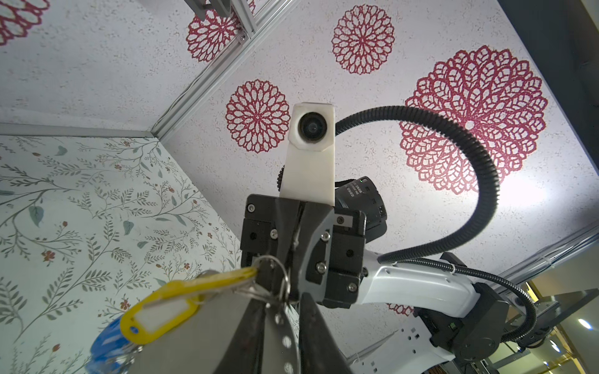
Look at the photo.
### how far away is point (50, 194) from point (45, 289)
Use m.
0.141 m

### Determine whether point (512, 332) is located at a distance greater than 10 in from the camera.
yes

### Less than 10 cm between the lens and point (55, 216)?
no

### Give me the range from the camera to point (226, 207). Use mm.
739 mm

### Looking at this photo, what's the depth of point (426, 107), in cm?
61.0 cm

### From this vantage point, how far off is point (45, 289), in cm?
25.3 cm

